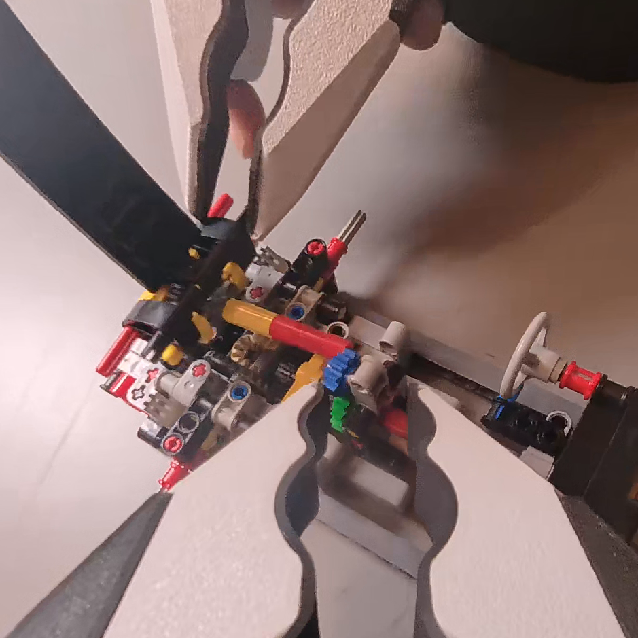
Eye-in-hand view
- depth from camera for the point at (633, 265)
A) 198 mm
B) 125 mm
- A)
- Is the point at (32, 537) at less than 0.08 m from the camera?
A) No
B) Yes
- A)
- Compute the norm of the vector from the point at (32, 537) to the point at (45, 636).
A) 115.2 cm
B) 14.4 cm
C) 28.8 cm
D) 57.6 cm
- B)
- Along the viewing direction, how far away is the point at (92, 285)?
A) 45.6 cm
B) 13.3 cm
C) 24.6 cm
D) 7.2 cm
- C)
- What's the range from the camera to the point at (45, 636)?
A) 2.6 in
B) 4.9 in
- A)
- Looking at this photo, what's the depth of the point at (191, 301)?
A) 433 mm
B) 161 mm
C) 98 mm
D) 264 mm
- B)
